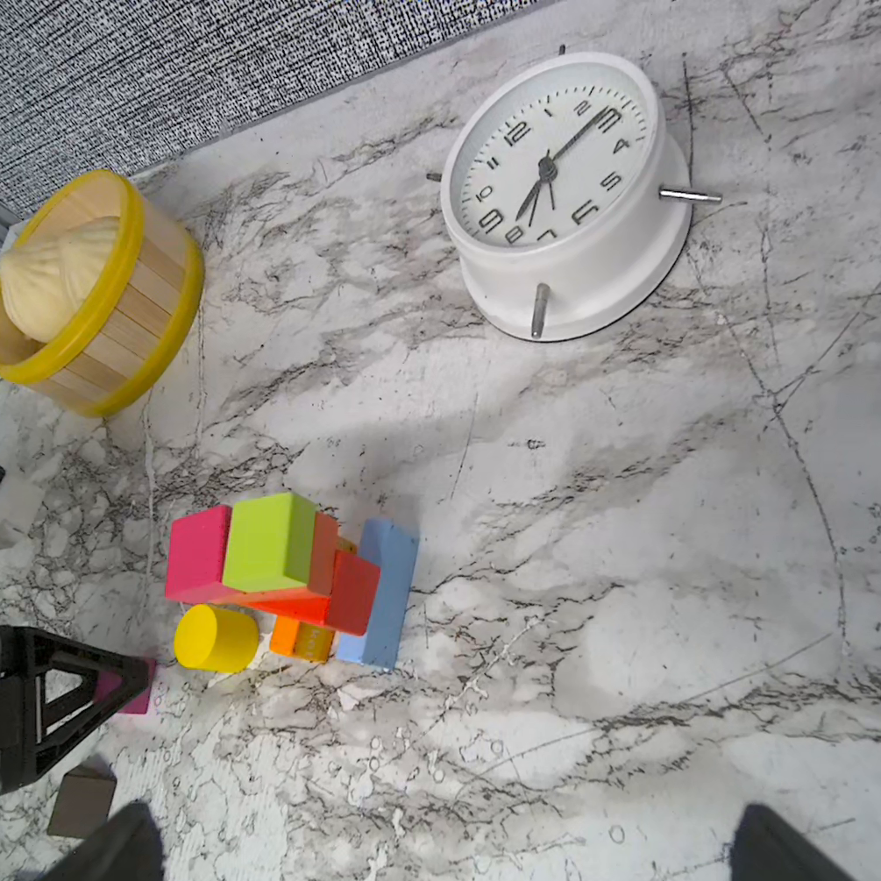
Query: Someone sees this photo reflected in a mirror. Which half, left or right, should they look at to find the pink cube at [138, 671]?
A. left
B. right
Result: B.
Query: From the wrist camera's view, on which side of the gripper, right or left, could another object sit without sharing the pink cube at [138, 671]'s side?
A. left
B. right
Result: B.
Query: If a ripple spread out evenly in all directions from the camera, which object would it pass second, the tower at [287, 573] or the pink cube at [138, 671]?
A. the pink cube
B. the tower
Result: A.
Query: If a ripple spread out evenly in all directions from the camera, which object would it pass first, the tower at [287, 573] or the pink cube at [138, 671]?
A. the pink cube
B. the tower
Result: B.
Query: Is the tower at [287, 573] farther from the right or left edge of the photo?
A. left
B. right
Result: B.
